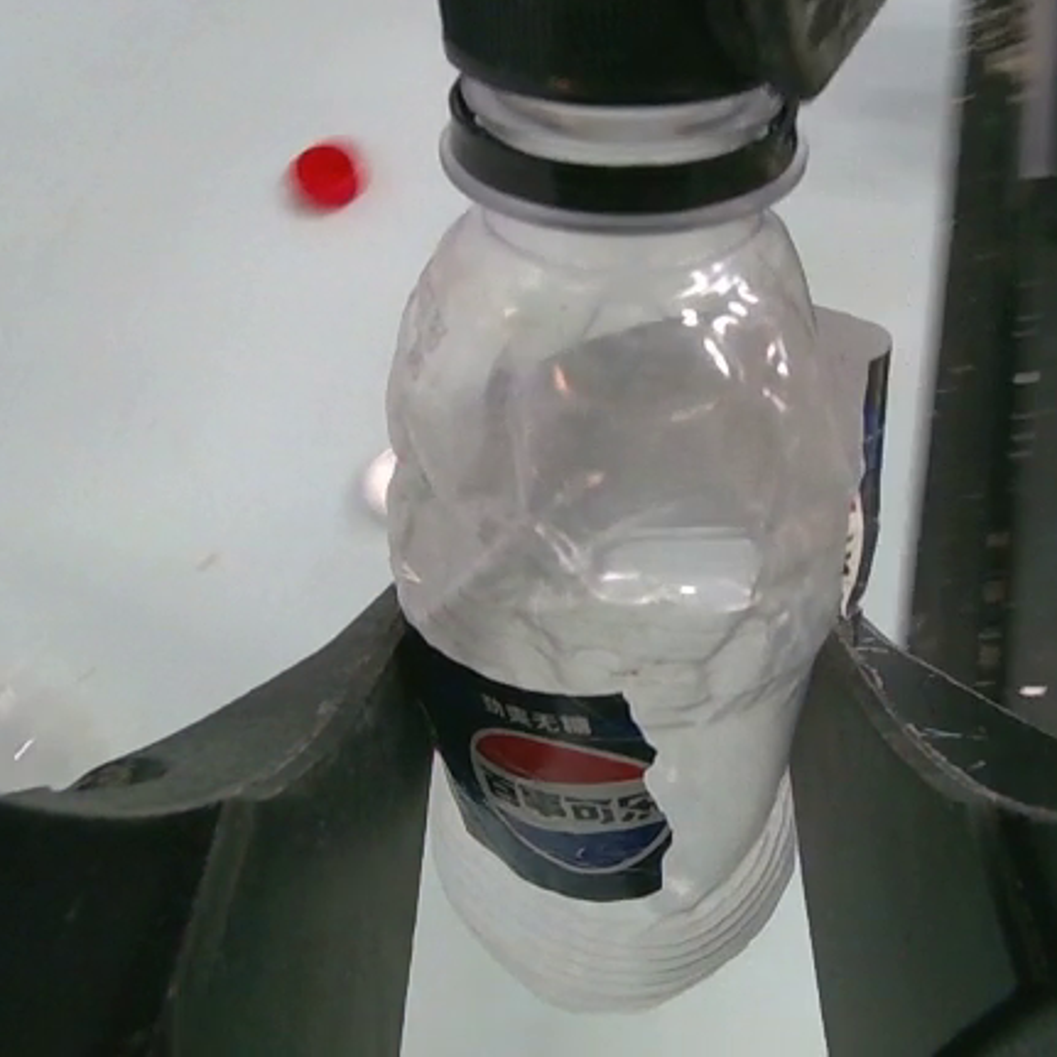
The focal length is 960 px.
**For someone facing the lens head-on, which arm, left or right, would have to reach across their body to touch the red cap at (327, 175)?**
Left

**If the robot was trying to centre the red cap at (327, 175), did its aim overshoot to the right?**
Yes

